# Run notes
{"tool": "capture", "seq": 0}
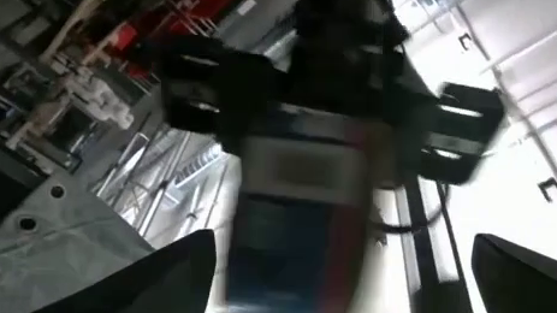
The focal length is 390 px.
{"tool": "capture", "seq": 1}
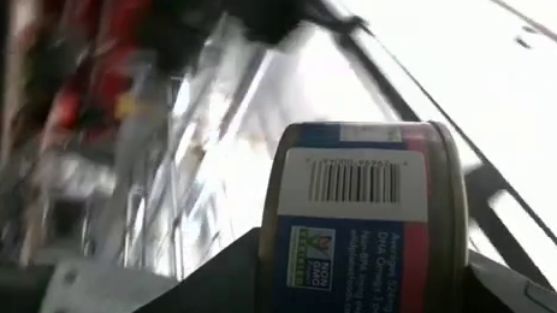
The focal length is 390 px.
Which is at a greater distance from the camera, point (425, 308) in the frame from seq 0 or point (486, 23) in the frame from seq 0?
Point (486, 23) in the frame from seq 0 is the farther one.
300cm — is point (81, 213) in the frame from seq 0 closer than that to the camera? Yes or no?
yes
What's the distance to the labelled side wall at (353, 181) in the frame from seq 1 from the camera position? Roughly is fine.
Roughly 8cm from the viewpoint.
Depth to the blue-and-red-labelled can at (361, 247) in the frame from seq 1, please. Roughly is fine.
Estimated at 8cm.
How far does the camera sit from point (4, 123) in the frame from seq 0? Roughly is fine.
Its depth is about 396cm.
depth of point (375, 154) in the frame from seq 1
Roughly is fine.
Estimated at 9cm.
